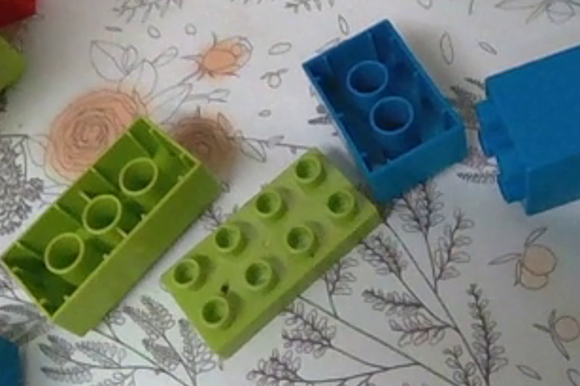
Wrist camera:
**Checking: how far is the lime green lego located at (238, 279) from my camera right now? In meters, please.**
0.220 meters.

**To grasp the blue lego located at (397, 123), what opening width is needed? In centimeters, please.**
3.2 centimeters.

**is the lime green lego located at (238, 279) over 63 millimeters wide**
Nope.

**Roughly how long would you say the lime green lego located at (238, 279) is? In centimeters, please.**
6.2 centimeters.

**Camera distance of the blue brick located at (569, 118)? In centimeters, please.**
19.7 centimeters.

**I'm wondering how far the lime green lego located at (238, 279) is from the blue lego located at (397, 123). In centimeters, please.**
6.8 centimeters.

